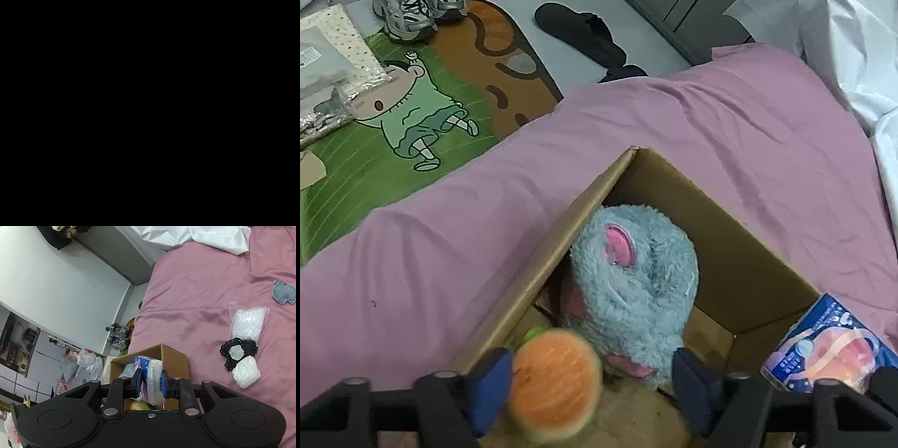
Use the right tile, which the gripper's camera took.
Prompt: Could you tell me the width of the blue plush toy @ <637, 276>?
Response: 6.6 cm

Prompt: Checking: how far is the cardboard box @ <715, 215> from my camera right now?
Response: 21.8 cm

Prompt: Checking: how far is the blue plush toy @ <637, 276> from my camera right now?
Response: 21.1 cm

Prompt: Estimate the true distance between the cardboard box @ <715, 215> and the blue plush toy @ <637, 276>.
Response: 5.5 cm

